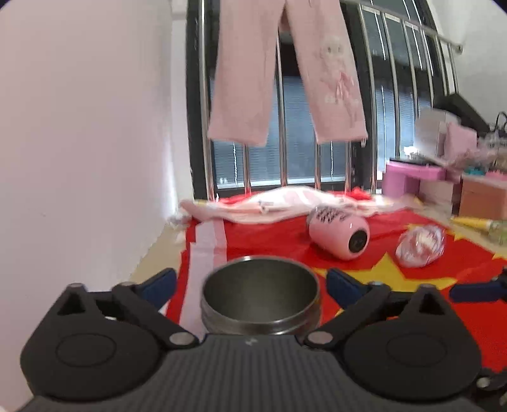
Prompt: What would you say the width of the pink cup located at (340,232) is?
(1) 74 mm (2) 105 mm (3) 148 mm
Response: (1) 74 mm

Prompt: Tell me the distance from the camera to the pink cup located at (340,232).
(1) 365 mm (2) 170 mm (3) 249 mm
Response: (1) 365 mm

